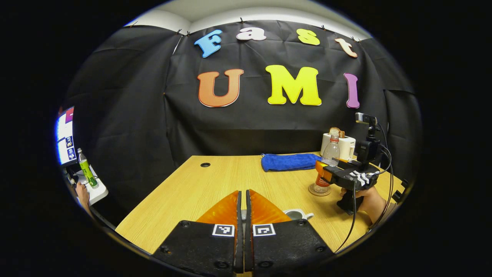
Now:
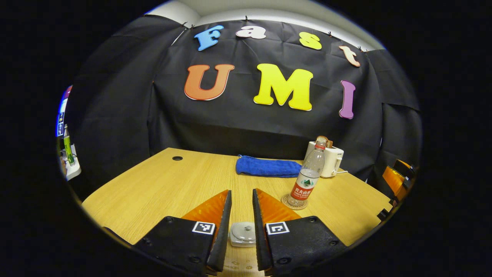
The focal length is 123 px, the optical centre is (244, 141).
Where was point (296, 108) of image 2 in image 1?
[308, 104]
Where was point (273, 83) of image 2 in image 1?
[283, 83]
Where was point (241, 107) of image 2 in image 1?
[257, 109]
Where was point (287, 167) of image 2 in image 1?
[307, 159]
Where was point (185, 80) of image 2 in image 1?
[197, 88]
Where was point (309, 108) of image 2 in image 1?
[319, 103]
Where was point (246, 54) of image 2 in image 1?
[252, 57]
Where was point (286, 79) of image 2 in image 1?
[294, 78]
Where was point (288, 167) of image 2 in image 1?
[308, 160]
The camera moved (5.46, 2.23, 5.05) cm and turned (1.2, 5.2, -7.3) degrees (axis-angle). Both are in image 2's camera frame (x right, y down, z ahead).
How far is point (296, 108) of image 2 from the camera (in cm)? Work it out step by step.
In image 1: (308, 104)
Lens distortion: too large to triangulate
Depth ≈ 61.8 cm
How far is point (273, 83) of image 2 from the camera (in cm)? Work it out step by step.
In image 1: (283, 83)
Lens distortion: too large to triangulate
Depth ≈ 60.9 cm
